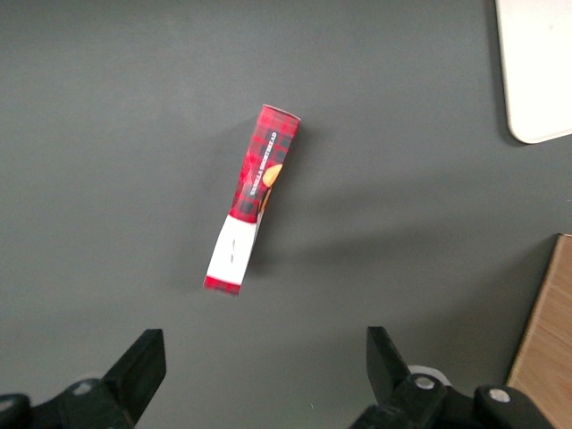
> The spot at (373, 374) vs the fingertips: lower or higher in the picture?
lower
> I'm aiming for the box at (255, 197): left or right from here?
left
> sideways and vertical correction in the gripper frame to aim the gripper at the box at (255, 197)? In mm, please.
21 millimeters left; 41 millimeters up
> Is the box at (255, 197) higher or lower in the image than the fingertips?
higher
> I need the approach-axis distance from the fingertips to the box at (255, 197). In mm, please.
209 millimeters
